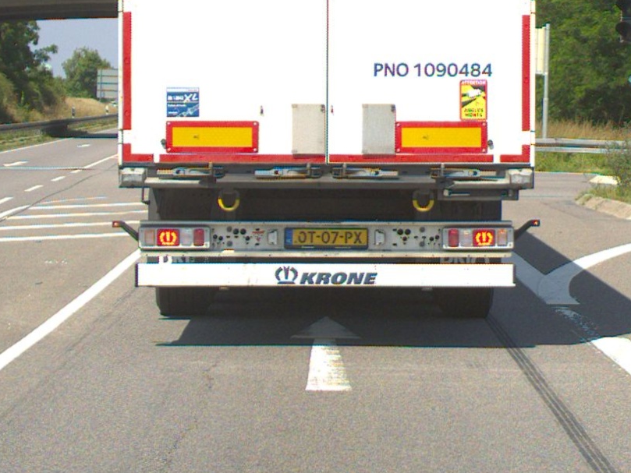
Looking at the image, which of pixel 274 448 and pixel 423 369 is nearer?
pixel 274 448

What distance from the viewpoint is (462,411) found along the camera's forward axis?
12850mm

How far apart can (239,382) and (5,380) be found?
1233 millimetres

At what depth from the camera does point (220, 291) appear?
748 inches

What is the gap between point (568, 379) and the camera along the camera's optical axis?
47.8 feet

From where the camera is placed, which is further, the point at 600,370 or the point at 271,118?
the point at 271,118

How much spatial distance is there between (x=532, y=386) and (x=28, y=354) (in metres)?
3.21

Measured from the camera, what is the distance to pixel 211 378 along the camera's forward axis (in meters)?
14.4

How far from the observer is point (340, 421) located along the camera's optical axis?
1252cm

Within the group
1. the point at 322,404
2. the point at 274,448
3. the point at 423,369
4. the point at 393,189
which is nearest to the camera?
the point at 274,448

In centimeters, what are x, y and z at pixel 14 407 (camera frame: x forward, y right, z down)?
(1292, -145, 82)

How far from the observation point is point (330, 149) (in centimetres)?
1624

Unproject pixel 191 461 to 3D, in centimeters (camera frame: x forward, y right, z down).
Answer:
(1104, -51, 92)

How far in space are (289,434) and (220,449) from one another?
540 millimetres

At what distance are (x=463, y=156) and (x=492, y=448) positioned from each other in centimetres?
492

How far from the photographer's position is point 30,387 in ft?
45.2

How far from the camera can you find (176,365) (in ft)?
51.7

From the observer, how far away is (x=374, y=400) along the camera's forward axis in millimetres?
13433

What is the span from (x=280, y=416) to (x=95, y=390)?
65.2 inches

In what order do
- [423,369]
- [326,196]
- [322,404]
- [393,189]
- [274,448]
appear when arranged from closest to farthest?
[274,448]
[322,404]
[423,369]
[326,196]
[393,189]

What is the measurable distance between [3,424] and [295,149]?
4.63 meters

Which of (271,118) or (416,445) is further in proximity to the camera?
(271,118)

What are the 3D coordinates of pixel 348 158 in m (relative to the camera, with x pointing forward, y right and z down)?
(16.24, 0.20, -0.47)
